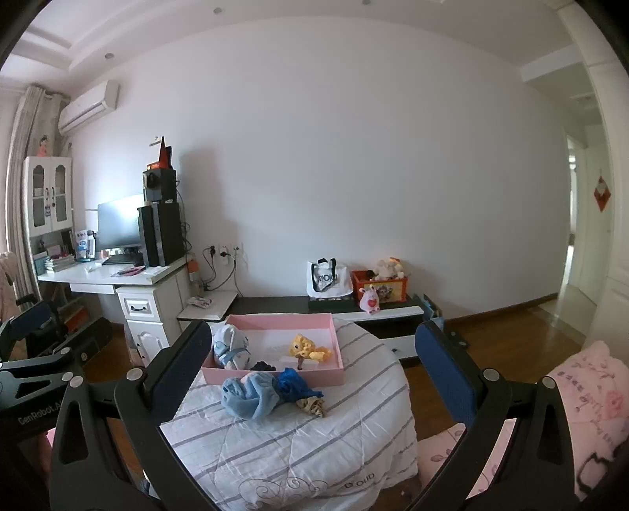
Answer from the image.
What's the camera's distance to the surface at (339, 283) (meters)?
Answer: 1.572 m
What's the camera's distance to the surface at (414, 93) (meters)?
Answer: 1.476 m
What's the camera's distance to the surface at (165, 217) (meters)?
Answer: 1.367 m
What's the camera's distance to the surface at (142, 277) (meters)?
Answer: 1.124 m
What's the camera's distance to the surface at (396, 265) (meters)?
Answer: 1.544 m
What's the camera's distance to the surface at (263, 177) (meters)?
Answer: 1.593 m
